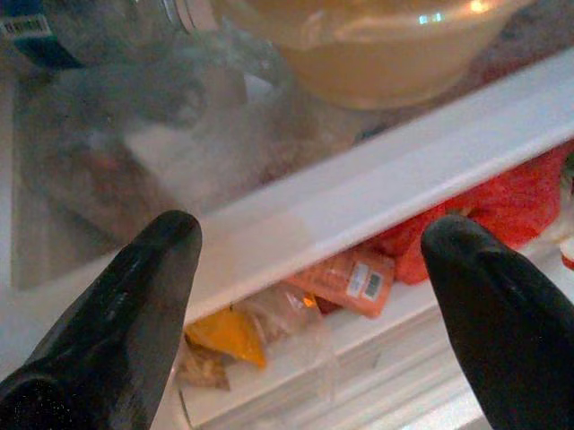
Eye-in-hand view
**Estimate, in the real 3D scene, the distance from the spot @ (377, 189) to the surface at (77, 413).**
Approximately 108 mm.

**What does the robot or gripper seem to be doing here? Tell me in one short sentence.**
It seems to be reaching toward packaged items stored in what looks like a fridge or freezer.

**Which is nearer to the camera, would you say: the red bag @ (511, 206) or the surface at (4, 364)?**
Should be the surface at (4, 364).

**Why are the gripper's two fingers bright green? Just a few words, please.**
They're black, not green.

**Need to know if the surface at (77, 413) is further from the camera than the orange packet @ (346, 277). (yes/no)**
No

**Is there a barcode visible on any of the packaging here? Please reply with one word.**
Yes

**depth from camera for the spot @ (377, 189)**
It's about 132 mm away.

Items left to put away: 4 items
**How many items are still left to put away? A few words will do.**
4 items

